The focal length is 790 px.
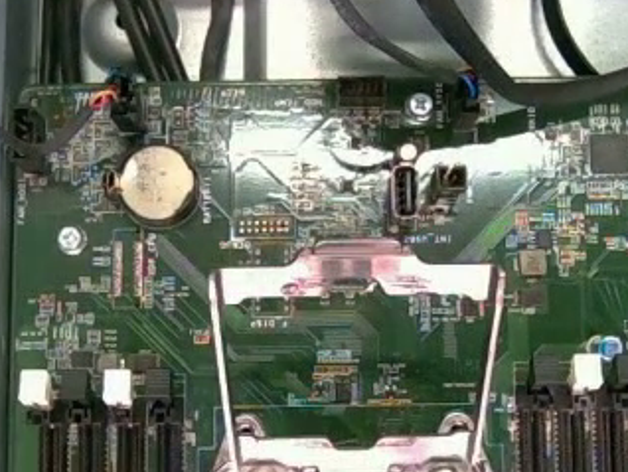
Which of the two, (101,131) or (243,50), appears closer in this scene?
(101,131)

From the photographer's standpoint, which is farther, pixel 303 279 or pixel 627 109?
pixel 627 109

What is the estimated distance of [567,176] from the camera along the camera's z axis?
21.6 cm

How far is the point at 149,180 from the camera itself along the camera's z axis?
210 mm

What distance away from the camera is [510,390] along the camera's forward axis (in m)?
0.20

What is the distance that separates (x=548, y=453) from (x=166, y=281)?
110mm

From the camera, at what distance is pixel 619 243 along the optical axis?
211mm

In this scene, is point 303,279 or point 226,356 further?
point 226,356

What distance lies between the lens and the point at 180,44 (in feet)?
0.79

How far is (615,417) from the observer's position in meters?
0.20

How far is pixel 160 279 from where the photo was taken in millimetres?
211

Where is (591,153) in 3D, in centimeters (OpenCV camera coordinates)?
(7.6, -2.2, 21.7)

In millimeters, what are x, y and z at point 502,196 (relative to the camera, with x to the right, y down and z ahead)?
(51, -10, 214)

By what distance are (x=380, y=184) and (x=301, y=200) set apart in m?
0.02

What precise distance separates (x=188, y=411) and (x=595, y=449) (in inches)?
4.17

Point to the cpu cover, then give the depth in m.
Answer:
(354, 271), 0.160 m

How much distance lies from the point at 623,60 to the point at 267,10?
10.6 cm

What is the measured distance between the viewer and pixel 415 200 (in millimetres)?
201
